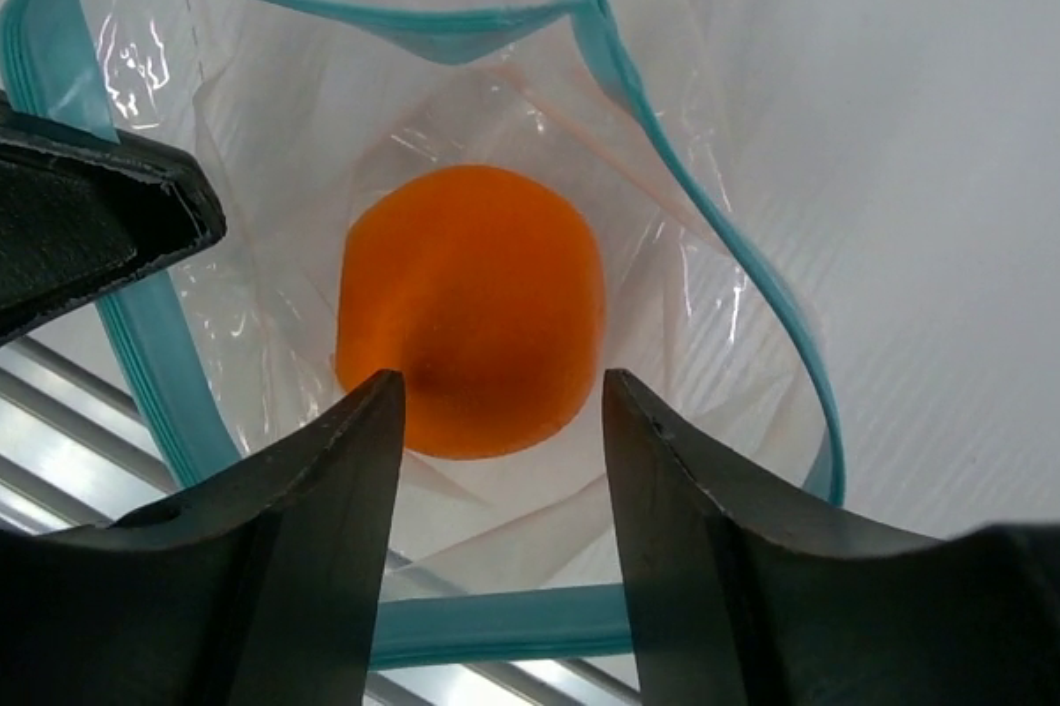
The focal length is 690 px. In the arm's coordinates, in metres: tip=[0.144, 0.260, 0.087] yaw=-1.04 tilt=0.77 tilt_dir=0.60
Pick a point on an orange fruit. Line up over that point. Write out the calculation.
Orange fruit: at (473, 281)
Going straight down, the gripper lands at: (503, 375)
Error right in the picture ~ -0.007 m
Error up in the picture ~ 0.020 m
Picture right, in the arm's axes = (cos(yaw), sin(yaw)) = (cos(-1.04), sin(-1.04)) = (0.506, -0.862)
Picture up, in the arm's axes = (-sin(yaw), cos(yaw)) = (0.862, 0.506)
Move = error right * picture right + error up * picture up = -0.007 * (0.506, -0.862) + 0.020 * (0.862, 0.506) = (0.014, 0.016) m
Goal = tip + move = (0.144, 0.260) + (0.014, 0.016) = (0.158, 0.276) m
Distance to move = sqrt(0.014**2 + 0.016**2) = 0.021 m
Lined up before the move (within 0.02 m)? 0.021 >= 0.02, so no
